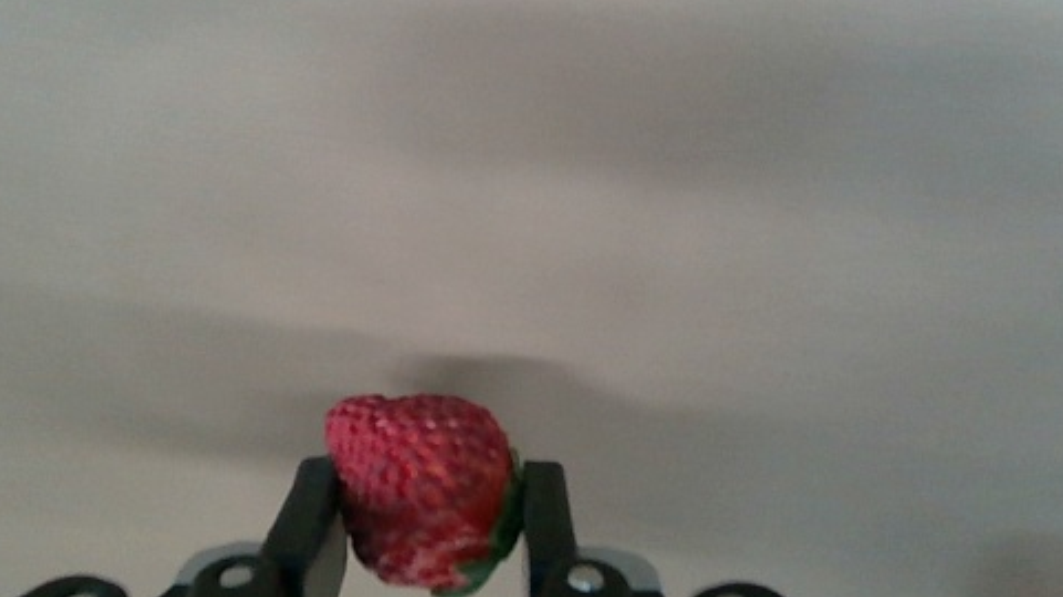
Does the red strawberry surpass 0.017 metres in width?
Yep
how far away is the red strawberry from the camera in this shot
0.141 metres
